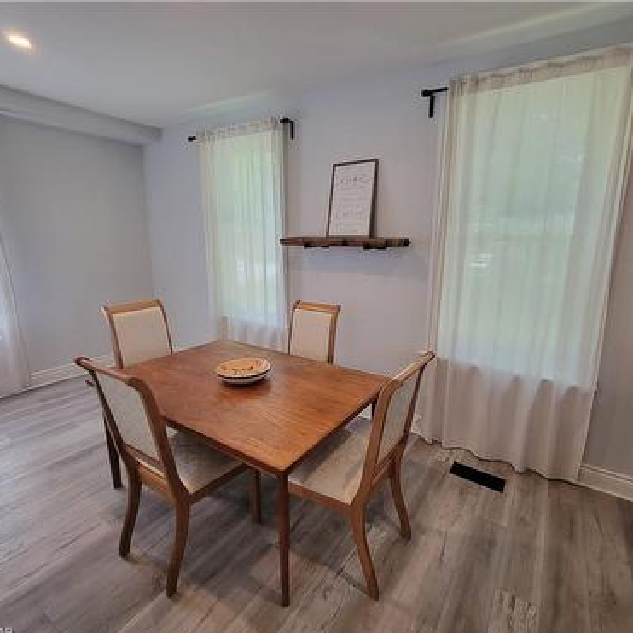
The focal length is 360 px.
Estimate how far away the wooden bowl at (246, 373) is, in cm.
179.2
